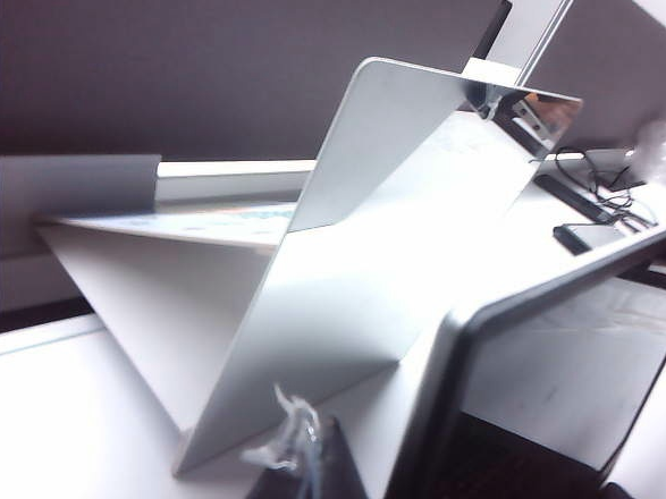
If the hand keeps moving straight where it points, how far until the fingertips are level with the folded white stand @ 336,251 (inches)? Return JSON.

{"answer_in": 4.7}

